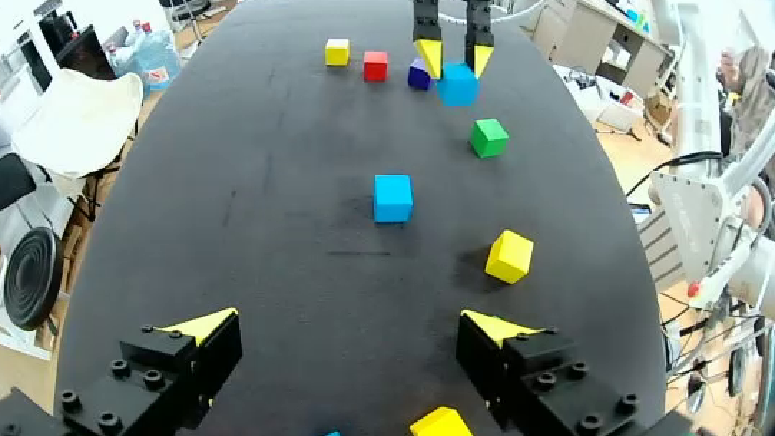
If the green cube near (x=487, y=134) is ranked as more distant from the camera than the yellow cube near (x=440, y=430), is that ranking wrong or correct? -> Correct
Which of the yellow cube near (x=440, y=430) or the green cube near (x=487, y=134) has the larger y coordinate if y increases downward in the image? -> The yellow cube
